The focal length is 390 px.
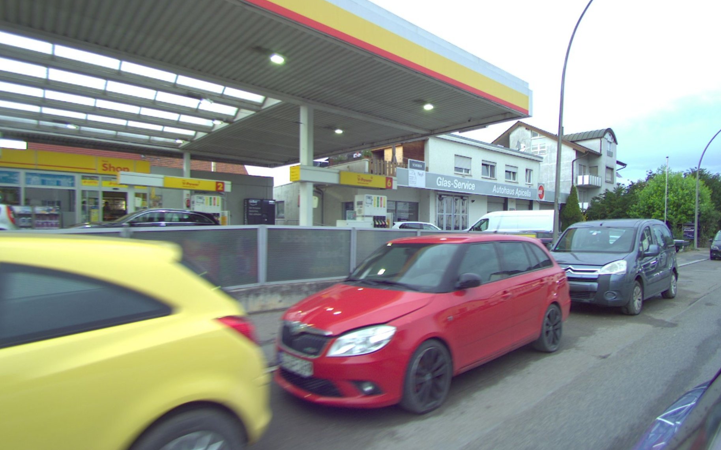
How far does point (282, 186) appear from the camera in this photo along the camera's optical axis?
2806 centimetres

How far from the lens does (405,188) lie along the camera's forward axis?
80.2 ft

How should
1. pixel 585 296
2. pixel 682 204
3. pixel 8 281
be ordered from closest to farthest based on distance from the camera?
pixel 8 281 < pixel 585 296 < pixel 682 204

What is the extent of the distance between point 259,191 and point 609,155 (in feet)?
129

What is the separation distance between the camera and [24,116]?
1463cm

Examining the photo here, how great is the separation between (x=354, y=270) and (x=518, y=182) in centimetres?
3041

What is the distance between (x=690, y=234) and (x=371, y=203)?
35777 mm

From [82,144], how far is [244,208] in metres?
8.63

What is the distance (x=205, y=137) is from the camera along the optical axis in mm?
18131

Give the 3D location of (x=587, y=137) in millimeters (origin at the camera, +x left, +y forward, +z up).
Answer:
(-25304, 44172, 9417)

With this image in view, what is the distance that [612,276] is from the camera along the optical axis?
6.74 meters

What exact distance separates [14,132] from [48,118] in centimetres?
349

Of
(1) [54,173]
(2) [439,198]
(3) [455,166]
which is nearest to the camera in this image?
(1) [54,173]

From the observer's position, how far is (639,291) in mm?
7055

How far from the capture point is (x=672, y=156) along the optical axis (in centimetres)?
3188

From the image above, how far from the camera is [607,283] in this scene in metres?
6.82

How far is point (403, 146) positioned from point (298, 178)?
13.2 meters

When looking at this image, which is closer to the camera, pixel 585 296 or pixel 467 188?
pixel 585 296

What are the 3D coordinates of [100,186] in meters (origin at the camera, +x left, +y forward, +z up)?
(12.62, 18.86, 1.81)

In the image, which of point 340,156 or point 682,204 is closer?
point 340,156

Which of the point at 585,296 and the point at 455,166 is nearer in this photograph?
the point at 585,296

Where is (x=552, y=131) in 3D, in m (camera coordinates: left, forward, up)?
(-22.37, 46.03, 10.55)

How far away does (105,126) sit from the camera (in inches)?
644
